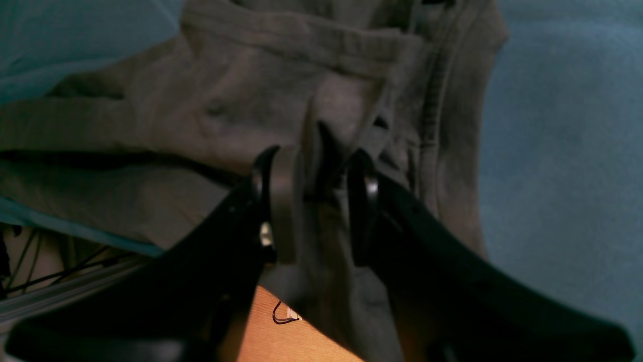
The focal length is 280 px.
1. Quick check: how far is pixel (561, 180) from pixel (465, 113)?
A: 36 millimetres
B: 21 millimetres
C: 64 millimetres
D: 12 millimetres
C
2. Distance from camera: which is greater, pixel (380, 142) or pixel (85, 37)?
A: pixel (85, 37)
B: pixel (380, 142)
A
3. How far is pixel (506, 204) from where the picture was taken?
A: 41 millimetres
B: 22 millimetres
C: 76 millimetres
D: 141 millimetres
D
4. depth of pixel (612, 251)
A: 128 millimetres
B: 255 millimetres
A
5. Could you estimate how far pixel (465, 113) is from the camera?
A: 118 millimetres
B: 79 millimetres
A
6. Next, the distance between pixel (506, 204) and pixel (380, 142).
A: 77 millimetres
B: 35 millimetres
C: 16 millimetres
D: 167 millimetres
A
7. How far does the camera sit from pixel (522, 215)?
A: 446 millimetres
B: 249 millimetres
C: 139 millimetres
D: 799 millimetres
C
